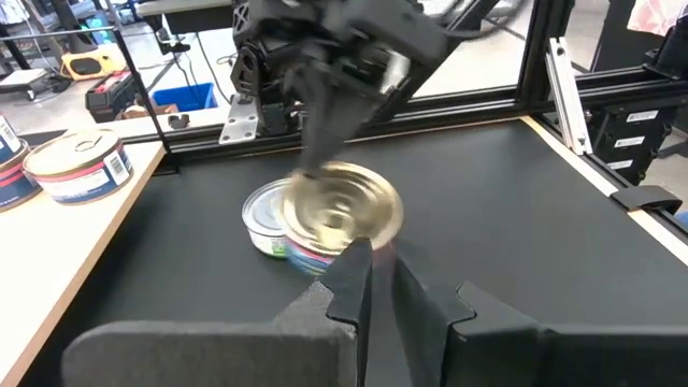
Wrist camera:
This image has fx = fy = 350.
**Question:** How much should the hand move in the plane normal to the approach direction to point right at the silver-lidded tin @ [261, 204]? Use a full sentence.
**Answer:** To center the silver-lidded tin @ [261, 204] on the tool axis, the gripper moves 9.4 cm to the left and 6.8 cm down.

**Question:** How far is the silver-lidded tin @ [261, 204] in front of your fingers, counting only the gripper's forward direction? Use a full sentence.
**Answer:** The gripper's remaining advance to be level with the silver-lidded tin @ [261, 204] is 22.0 cm.

